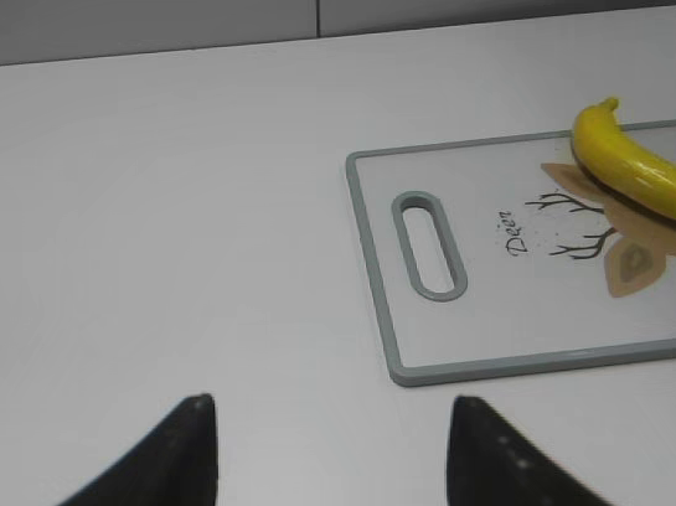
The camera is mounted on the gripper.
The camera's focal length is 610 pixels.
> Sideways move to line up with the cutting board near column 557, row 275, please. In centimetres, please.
Roughly 16.3 cm to the right.
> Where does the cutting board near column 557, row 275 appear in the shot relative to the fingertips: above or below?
The cutting board near column 557, row 275 appears above the fingertips in the shot.
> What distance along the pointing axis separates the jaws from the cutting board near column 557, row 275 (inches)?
The cutting board near column 557, row 275 is 11.9 in ahead.
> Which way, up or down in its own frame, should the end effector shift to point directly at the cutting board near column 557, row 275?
You'd move down.
